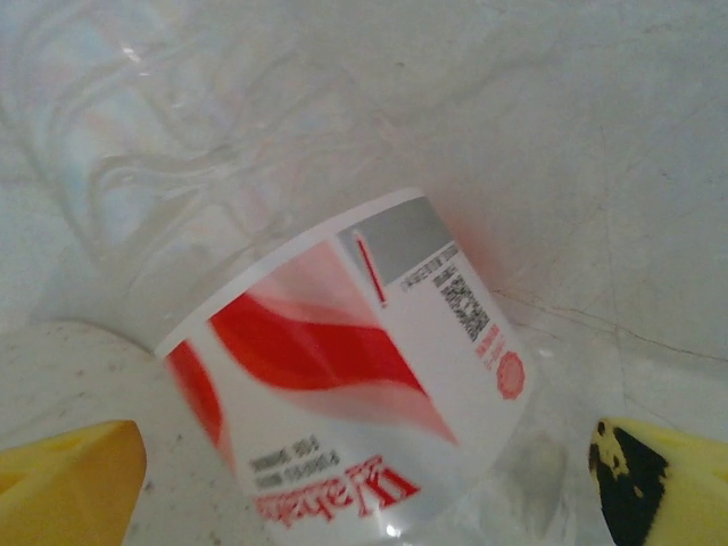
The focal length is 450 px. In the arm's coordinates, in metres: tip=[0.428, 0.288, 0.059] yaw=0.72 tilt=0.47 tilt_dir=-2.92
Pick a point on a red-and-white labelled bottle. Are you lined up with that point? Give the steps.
Red-and-white labelled bottle: pixel (352, 386)
Going straight down, the gripper lands at: (365, 443)
Gap right in the image ≈ 0.007 m (measured in the arm's xy plane; from this camera angle, the point appears left of the landing spot)
Gap up in the image ≈ 0.023 m
Image right, in the arm's axes = (cos(yaw), sin(yaw)) = (cos(0.72), sin(0.72)) = (0.752, 0.659)
Image up, in the arm's axes = (-sin(yaw), cos(yaw)) = (-0.659, 0.752)
Move = gap right × image right + gap up × image up = 0.007 × (0.752, 0.659) + 0.023 × (-0.659, 0.752) = (-0.010, 0.022) m
New position = tip + move = (0.428, 0.288) + (-0.010, 0.022) = (0.418, 0.310) m
Length of the move = √((-0.010)² + 0.022²) = 0.024 m
Lined up (within 0.02 m)? 0.024 ≥ 0.02, so no
